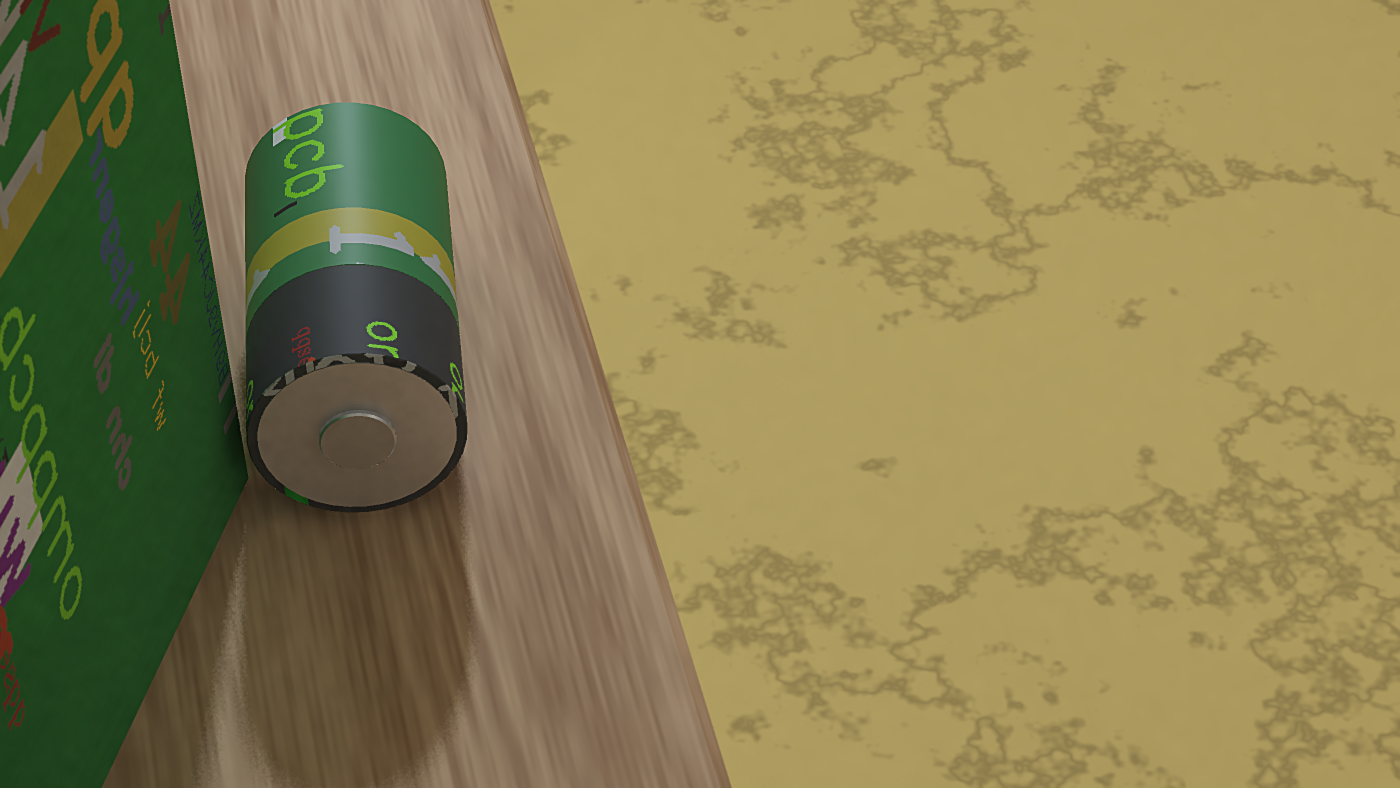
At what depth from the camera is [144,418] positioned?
41.2 centimetres

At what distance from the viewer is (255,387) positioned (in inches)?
17.33

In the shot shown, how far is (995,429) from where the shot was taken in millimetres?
1576

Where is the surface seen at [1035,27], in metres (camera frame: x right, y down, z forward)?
(0.208, -0.227, 1.836)

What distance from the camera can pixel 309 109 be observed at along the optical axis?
1.564ft

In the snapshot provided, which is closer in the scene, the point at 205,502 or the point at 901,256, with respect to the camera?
the point at 205,502

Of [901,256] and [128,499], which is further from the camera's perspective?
[901,256]

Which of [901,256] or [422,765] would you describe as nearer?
[422,765]

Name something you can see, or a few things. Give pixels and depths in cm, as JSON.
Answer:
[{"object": "battery", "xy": [351, 311], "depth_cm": 44.0}]

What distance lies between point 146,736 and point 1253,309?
1.282m

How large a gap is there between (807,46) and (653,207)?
0.179m

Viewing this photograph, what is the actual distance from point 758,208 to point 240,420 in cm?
125.1

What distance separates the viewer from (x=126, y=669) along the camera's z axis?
419 millimetres

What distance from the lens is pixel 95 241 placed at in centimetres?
38.5

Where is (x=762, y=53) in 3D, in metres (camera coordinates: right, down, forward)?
(0.038, -0.209, 1.820)

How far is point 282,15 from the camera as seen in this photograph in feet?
1.805

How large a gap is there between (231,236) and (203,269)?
0.257 ft

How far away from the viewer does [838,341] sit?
1.628 m
